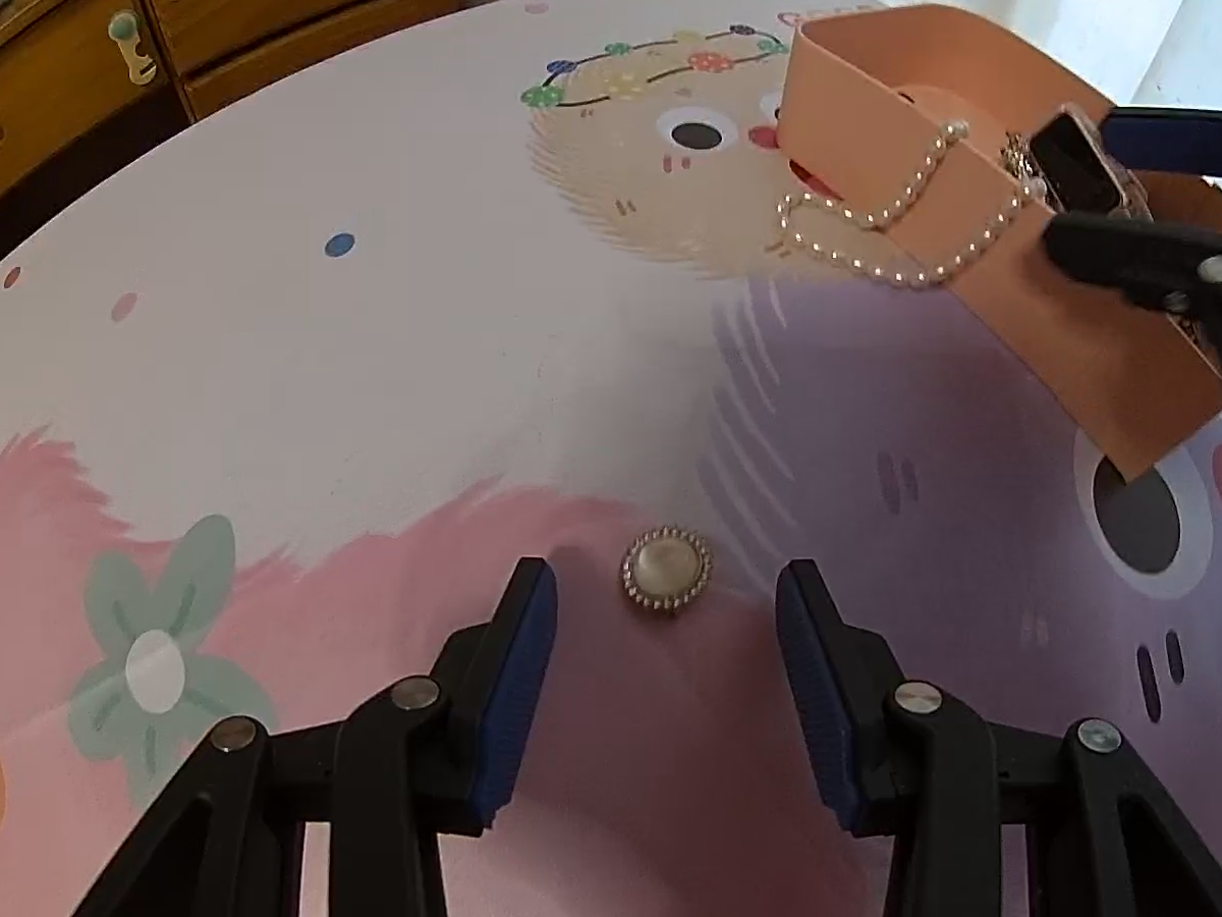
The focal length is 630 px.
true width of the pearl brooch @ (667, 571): 0.7 inches.
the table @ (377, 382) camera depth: 5.9 inches.
